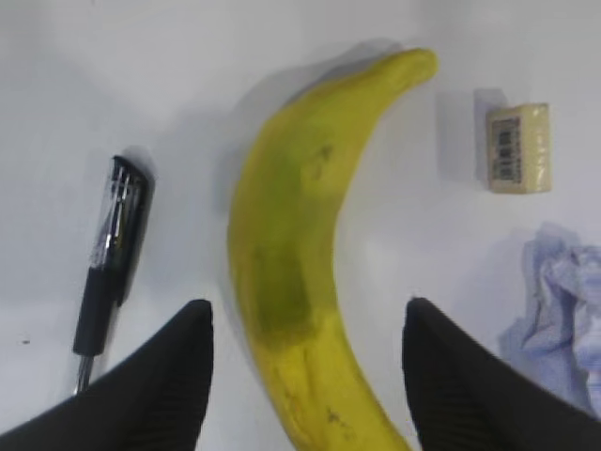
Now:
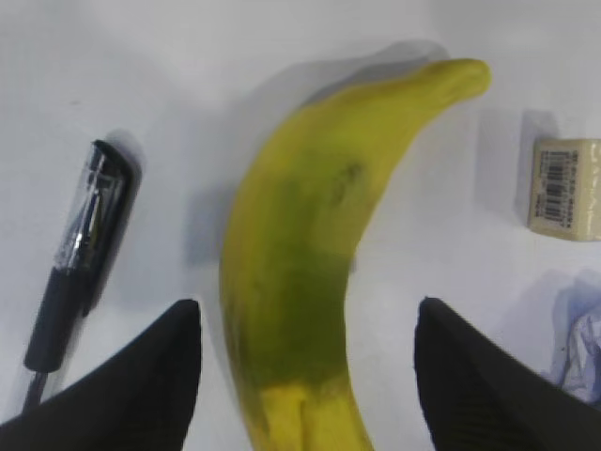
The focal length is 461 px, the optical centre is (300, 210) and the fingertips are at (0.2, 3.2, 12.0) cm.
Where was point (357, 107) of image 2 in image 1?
[325, 101]
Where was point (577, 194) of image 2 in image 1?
[522, 153]
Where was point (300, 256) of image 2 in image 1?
[291, 227]
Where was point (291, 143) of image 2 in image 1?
[274, 137]
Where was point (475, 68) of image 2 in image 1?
[422, 55]
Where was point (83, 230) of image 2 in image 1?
[111, 232]
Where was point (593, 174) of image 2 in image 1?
[536, 134]
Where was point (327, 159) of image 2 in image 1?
[304, 145]
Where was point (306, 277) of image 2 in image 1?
[298, 245]
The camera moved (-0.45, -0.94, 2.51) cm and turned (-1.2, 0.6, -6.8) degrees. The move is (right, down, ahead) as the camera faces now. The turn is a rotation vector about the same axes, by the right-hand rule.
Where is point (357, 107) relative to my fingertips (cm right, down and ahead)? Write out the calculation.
Same point in image 1: (325, 101)
Lens distortion: small
With the camera's turn undone = (325, 101) rotated by (1.2, -0.6, 6.8) degrees = (334, 94)
Disparity in x = 334 − 357 = -23 px
Pixels from centre = 334 − 300 = 34 px
Depth = (focal length × move right − pixels from centre × move ahead) ÷ disparity = (461 × (-0.45) − 34 × 2.51) ÷ (-23) = (-207.45 − 85.34) ÷ (-23) = -292.79 ÷ (-23) = 12.7 cm
Right of the camera = (x − centre x) × depth ÷ focal length = (357 − 300) × 12.7 ÷ 461 = 1.6 cm
Down from the camera = (y − centre y) × depth ÷ focal length = (107 − 210) × 12.7 ÷ 461 = -2.8 cm
From the fingertips = (right, down, depth) − fingertips = (1.6, -2.8, 12.7) − (0.2, 3.2, 12.0) = (1.4, -6.0, 0.7) cm
Between the fingers? no
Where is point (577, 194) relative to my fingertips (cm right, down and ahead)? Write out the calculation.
Same point in image 1: (522, 153)
Lens distortion: small
With the camera's turn undone = (522, 153) rotated by (1.2, -0.6, 6.8) degrees = (522, 170)
Disparity in x = 522 − 577 = -55 px
Pixels from centre = 522 − 300 = 222 px
Depth = (focal length × move right − pixels from centre × move ahead) ÷ disparity = (461 × (-0.45) − 222 × 2.51) ÷ (-55) = (-207.45 − 557.22) ÷ (-55) = -764.67 ÷ (-55) = 13.9 cm
Right of the camera ≈ 8.2 cm
Down from the camera ≈ -0.5 cm
From the fingertips = (right, down, depth) − fingertips = (8.2, -0.5, 13.9) − (0.2, 3.2, 12.0) = (8.0, -3.7, 1.9) cm
Between the fingers? no
